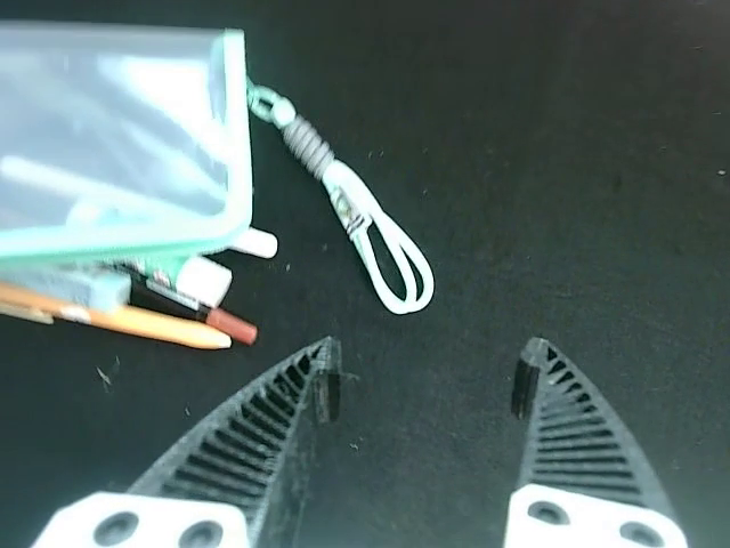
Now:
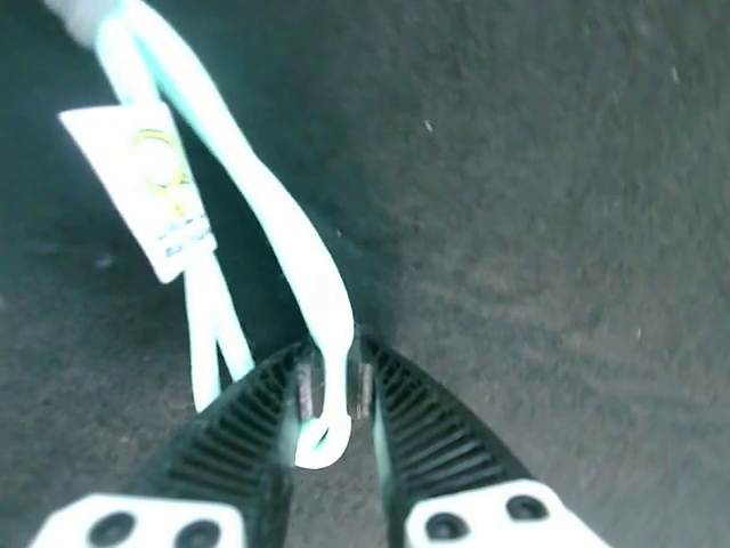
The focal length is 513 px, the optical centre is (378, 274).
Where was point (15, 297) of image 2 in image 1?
[283, 271]
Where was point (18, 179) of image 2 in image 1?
[280, 226]
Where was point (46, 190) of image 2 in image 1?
[290, 229]
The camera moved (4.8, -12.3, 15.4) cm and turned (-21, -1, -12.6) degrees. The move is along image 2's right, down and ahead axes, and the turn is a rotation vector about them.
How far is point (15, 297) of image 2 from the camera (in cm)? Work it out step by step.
In image 1: (283, 271)
Lens distortion: small
Corrected for the turn = (283, 271) rotated by (21, 1, 12.6) degrees = (310, 53)
Shift in x = 310 - 15 = 295 px
Pixels from centre = 310 - 378 = -68 px
Depth = (focal length * move right - pixels from centre * move ahead) / shift = (513 * 4.8 - (-68) * 15.4) / 295 = (2462.4 - (-1047.2)) / 295 = 3509.6 / 295 = 11.9 cm
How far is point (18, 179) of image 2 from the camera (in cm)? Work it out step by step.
In image 1: (280, 226)
Lens distortion: small
Corrected for the turn = (280, 226) rotated by (21, 1, 12.6) degrees = (315, -1)
Shift in x = 315 - 18 = 297 px
Pixels from centre = 315 - 378 = -63 px
Depth = (focal length * move right - pixels from centre * move ahead) / shift = (513 * 4.8 - (-63) * 15.4) / 297 = (2462.4 - (-970.2)) / 297 = 3432.6 / 297 = 11.6 cm
